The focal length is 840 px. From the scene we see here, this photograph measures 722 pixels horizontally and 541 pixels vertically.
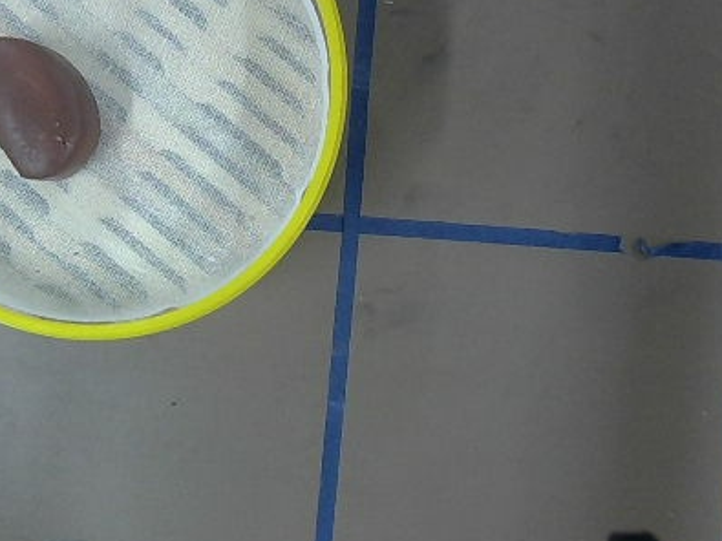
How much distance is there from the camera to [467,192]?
0.482 m

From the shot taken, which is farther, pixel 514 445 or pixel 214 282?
pixel 514 445

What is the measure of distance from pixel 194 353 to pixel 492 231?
0.598 ft

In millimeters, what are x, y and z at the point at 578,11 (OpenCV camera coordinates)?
(121, -145, 479)

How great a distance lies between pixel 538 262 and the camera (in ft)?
1.607

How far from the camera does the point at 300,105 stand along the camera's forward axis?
381mm

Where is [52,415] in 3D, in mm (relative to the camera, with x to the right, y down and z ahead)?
(-175, 83, 469)

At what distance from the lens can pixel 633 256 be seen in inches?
19.49

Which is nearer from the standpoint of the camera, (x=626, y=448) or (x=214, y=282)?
(x=214, y=282)

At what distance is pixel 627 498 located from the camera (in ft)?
1.666

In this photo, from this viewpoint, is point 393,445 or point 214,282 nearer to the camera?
point 214,282

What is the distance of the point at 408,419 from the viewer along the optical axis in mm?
490

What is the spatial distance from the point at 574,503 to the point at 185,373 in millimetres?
236

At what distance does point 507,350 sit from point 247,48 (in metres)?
0.229

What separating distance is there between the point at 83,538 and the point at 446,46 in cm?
34.7

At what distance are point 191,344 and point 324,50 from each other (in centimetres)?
19.2

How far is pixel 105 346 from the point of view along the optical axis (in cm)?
46.9

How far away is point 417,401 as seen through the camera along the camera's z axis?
1.607 ft

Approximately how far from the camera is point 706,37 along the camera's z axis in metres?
0.488

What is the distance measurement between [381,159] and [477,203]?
6.0 cm

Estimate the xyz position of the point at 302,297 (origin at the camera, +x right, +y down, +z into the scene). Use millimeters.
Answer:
(-33, 15, 478)
